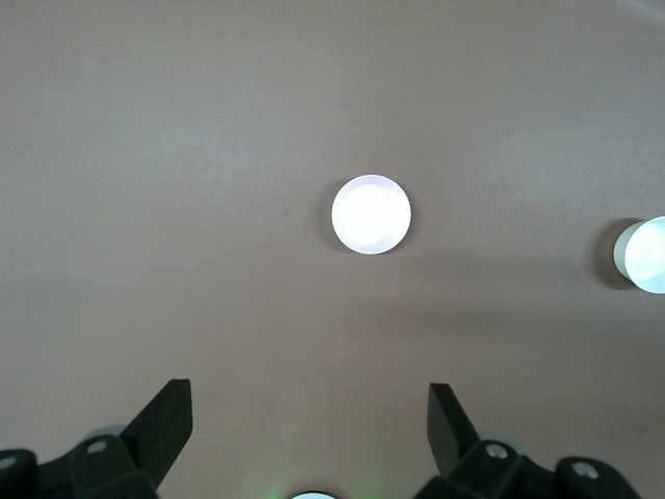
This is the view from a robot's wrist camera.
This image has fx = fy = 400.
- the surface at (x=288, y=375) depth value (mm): 697
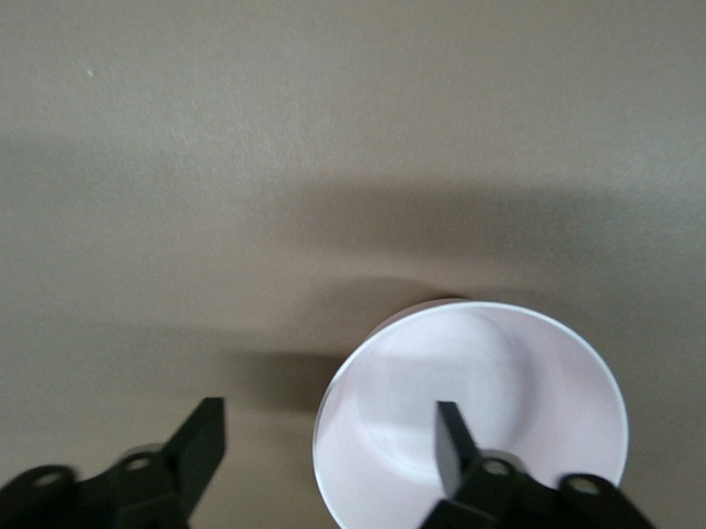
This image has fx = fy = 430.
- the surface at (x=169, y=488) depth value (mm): 101
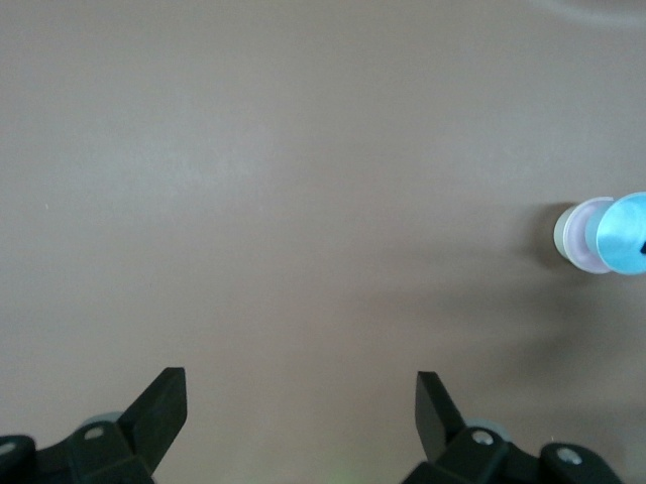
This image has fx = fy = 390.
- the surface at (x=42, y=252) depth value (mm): 643
